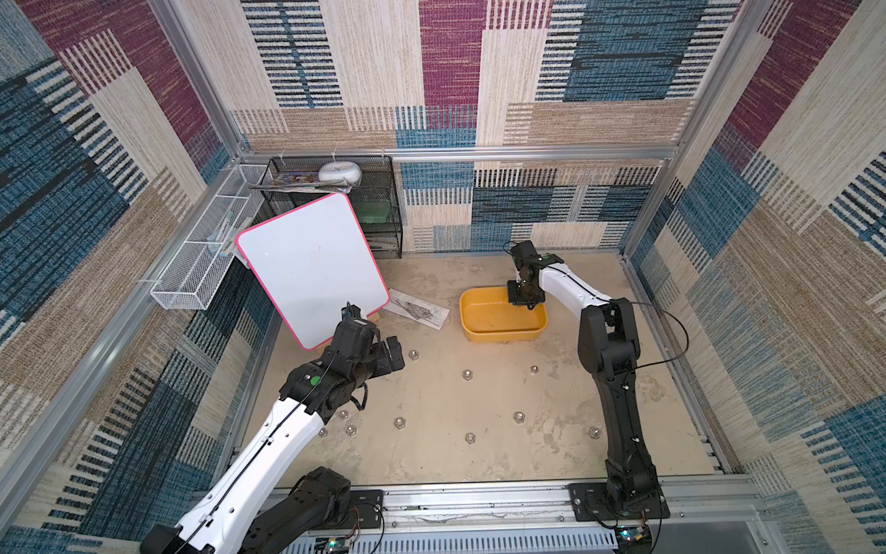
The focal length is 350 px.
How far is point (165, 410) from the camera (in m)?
0.71
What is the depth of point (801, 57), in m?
0.64
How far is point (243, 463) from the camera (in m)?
0.43
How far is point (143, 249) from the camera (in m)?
0.66
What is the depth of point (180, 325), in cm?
74.4
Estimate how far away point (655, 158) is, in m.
0.99
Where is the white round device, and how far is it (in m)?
(344, 172), 0.904 m
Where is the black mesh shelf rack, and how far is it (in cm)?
(368, 182), 104.4 cm
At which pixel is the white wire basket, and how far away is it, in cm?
(192, 278), 71.6 cm
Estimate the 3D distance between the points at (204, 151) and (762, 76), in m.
1.24
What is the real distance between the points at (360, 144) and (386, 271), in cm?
40.9
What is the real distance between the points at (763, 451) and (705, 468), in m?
0.12
